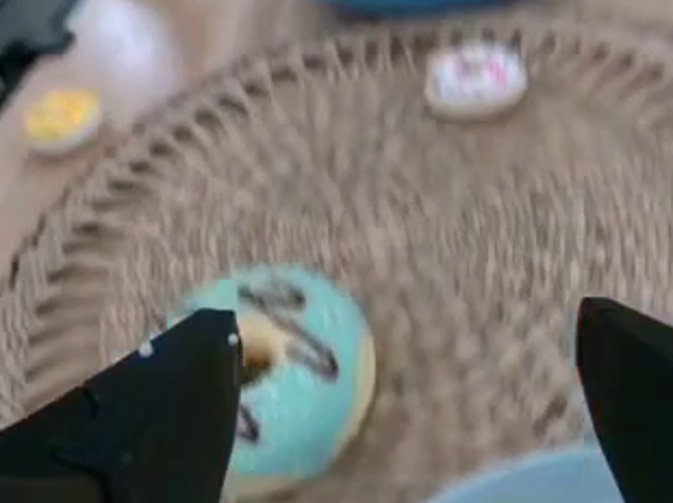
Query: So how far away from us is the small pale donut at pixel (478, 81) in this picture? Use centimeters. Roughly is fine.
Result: I'd estimate 33 centimeters.
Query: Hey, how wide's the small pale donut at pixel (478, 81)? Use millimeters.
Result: Close to 47 millimeters.
